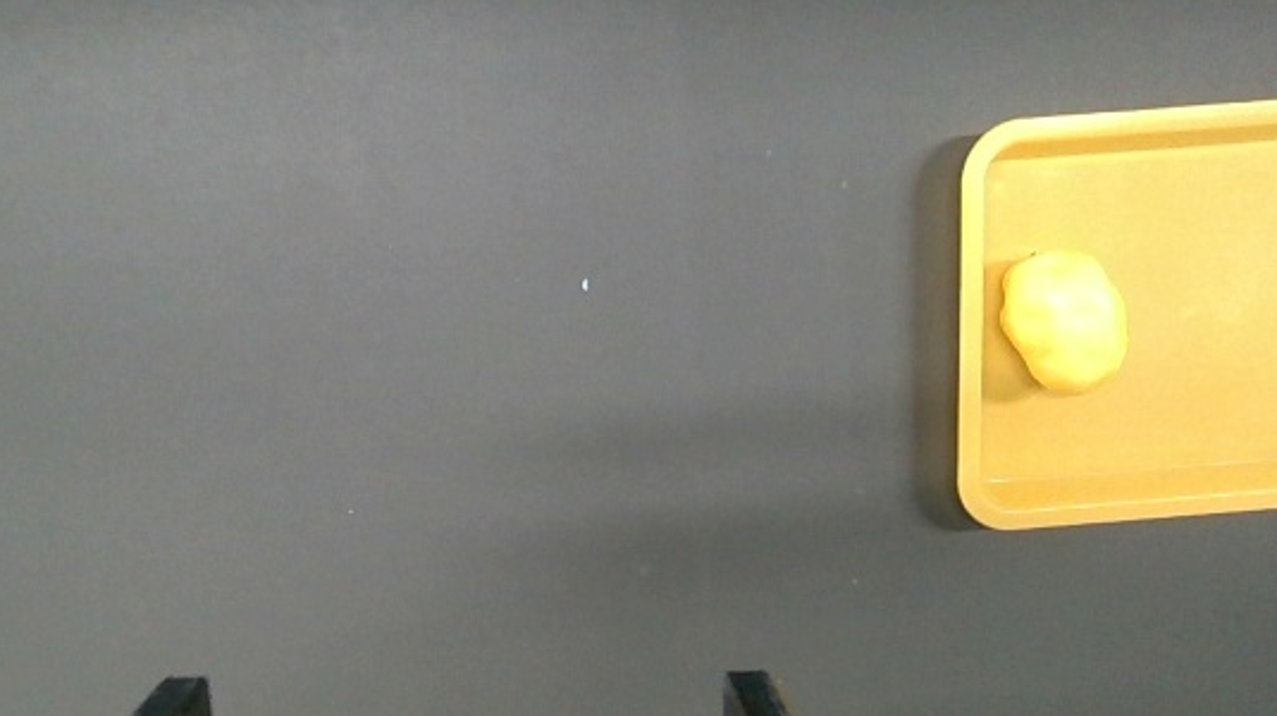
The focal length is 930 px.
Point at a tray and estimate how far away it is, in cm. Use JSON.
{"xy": [1173, 194], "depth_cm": 59.6}
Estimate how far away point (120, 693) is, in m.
0.652
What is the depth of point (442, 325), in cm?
60.7
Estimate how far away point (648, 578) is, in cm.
64.3
